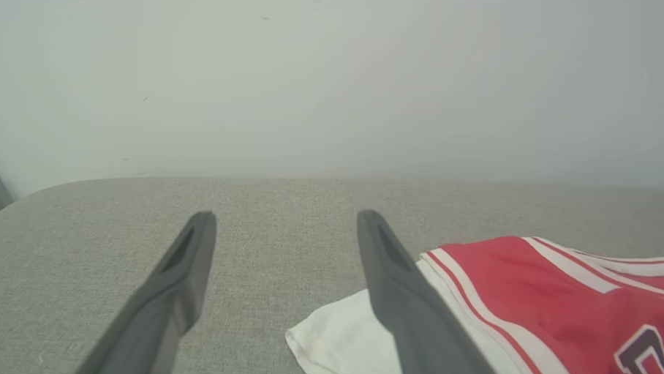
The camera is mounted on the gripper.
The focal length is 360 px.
<question>How far from the wall at (x=346, y=54) is the surface at (x=455, y=46)? (in centimetres)</question>
<answer>Approx. 15.8 cm.</answer>
<question>distance from camera to the wall at (x=346, y=54)? (in centimetres)</question>
<answer>Approx. 54.3 cm.</answer>
<question>What depth does the camera see the surface at (x=372, y=257) at? (in centimetres)</question>
<answer>Approx. 8.9 cm.</answer>
